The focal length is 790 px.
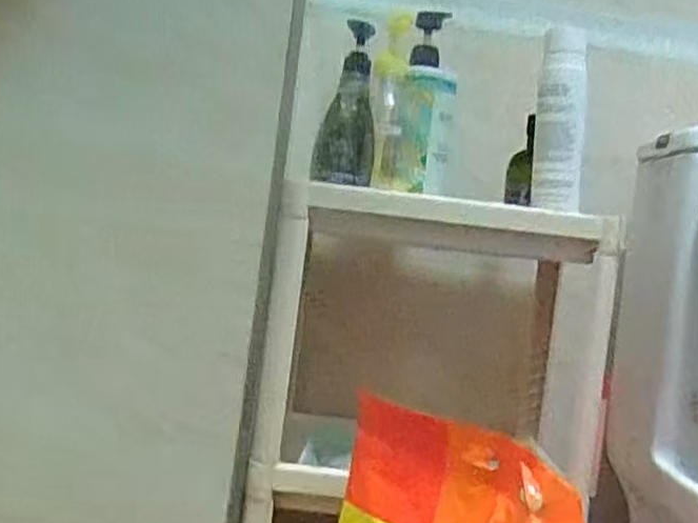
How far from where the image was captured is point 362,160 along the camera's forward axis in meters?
0.834

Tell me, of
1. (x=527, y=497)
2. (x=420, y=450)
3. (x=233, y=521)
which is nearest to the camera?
(x=527, y=497)

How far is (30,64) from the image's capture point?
77.3 centimetres

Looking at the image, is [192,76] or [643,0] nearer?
[192,76]

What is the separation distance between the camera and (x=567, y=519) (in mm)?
661

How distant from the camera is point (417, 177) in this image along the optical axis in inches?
36.03

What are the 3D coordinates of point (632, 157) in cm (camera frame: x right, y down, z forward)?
(38.7, -14.2, 107.6)

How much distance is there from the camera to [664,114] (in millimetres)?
1086

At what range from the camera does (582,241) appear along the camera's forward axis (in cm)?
81.5

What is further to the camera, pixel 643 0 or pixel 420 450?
pixel 643 0

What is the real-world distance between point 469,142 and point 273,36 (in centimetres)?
27.4

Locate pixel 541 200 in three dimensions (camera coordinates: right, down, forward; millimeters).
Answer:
(207, -66, 848)

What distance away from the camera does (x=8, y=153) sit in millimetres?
844

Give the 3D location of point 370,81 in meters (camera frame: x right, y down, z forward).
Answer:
(0.022, -0.190, 0.830)

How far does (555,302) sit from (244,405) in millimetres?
413

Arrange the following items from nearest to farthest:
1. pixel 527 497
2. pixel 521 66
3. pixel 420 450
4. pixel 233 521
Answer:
pixel 527 497, pixel 420 450, pixel 233 521, pixel 521 66

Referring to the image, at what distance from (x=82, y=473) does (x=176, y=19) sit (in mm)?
478

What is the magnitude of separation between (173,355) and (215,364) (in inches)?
1.86

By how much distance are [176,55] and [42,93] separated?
5.65 inches

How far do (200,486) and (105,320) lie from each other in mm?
207

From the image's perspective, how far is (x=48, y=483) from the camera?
835 mm

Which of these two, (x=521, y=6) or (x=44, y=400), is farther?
(x=521, y=6)

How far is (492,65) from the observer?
0.976 m
